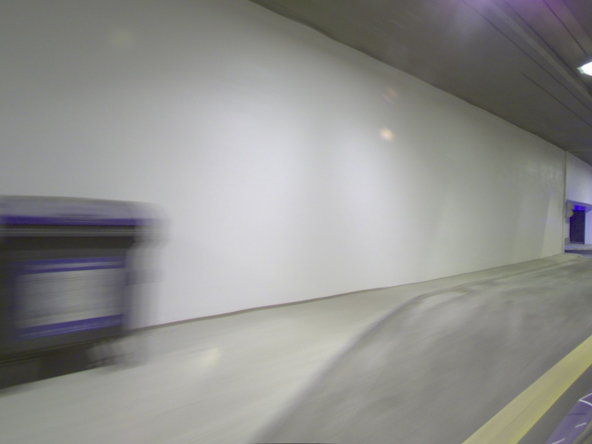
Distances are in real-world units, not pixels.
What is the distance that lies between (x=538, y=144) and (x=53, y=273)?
49.0ft

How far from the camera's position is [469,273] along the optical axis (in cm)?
932

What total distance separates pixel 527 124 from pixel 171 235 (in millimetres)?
11945

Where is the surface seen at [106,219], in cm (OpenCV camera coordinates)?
(-160, -2, 311)

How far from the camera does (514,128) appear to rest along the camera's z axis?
11.5 meters

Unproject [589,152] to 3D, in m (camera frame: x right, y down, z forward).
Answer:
(13.52, -3.06, 16.89)

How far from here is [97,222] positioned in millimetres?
3067

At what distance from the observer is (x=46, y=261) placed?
286cm

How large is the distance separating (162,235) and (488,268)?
9.22m

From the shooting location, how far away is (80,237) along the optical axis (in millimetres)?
2986

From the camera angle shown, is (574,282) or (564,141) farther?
(564,141)

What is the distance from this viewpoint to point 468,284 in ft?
27.3

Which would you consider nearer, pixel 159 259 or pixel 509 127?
pixel 159 259

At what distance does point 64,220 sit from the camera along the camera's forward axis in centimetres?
292

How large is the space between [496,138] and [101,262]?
10.9 meters

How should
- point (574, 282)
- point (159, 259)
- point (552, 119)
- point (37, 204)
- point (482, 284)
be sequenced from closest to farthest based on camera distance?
point (37, 204) < point (159, 259) < point (482, 284) < point (574, 282) < point (552, 119)

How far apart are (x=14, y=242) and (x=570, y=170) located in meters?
19.4

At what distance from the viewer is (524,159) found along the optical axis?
39.9 ft

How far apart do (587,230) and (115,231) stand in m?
28.7

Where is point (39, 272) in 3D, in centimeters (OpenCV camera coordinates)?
(-199, 38, 284)

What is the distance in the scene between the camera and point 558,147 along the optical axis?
1467 centimetres

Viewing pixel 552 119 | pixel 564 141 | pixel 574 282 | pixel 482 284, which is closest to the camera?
pixel 482 284

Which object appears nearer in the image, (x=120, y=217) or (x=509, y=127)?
(x=120, y=217)
